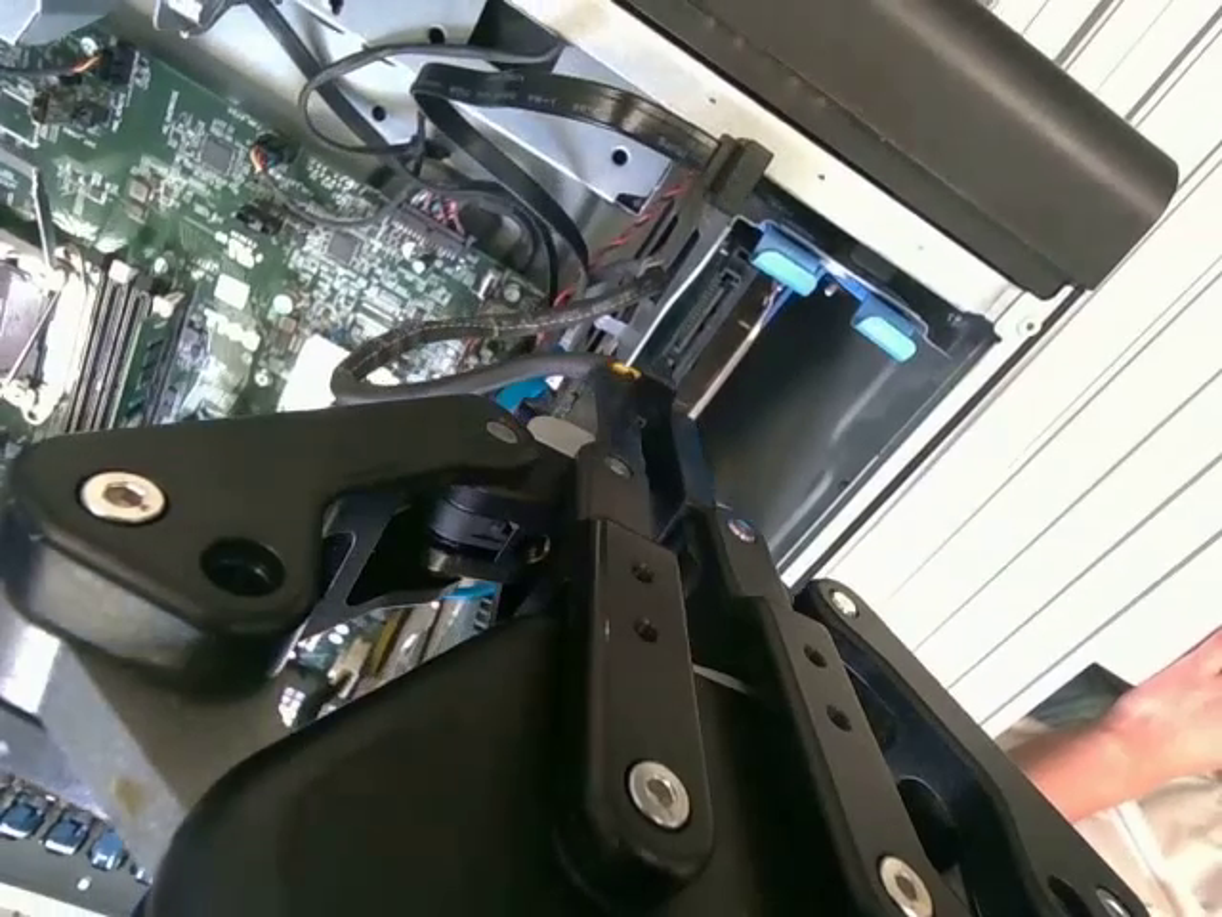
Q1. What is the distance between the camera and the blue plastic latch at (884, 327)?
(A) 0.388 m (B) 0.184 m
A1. (B)

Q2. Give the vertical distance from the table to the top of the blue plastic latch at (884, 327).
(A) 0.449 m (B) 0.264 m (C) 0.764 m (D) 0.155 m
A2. (D)

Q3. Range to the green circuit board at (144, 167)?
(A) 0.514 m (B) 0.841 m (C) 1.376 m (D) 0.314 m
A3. (D)

